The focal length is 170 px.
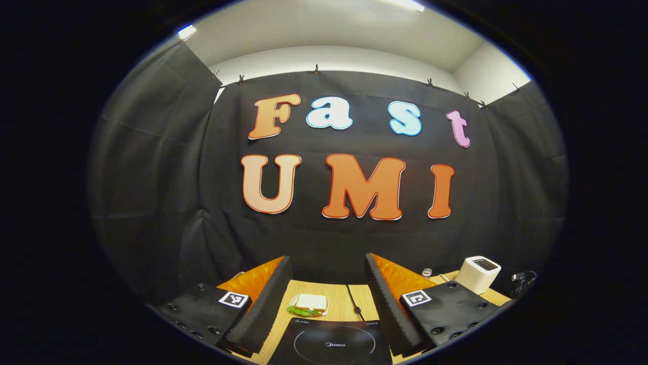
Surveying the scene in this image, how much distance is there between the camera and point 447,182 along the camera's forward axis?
60.8 cm

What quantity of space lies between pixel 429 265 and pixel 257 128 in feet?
3.886

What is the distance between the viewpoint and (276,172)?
0.733m

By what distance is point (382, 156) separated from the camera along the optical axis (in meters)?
0.681

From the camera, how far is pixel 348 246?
67.6cm

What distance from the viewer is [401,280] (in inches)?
3.22

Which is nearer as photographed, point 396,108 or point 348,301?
point 348,301

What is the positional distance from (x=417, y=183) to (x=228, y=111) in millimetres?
1188

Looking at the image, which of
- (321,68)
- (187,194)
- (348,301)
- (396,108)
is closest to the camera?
(348,301)

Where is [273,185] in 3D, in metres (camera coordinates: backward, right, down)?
(-0.726, -0.234, 0.005)

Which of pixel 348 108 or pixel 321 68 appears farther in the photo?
pixel 321 68

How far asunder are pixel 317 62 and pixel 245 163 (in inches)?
51.97

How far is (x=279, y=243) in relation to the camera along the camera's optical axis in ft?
2.354

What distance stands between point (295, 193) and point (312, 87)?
29.07 inches

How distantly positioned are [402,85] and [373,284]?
1.135m

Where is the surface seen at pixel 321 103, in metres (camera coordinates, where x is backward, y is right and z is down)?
(-0.787, -0.015, -0.505)

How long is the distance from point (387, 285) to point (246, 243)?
848 mm

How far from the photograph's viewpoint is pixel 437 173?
2.046 feet

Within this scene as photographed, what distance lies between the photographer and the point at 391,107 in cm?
72.2

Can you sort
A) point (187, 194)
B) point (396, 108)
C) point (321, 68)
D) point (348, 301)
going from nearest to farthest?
point (348, 301)
point (187, 194)
point (396, 108)
point (321, 68)

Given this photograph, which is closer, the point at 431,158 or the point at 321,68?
the point at 431,158

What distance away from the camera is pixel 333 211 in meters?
0.687

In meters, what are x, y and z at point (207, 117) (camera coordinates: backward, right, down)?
(-0.782, -0.778, -0.507)
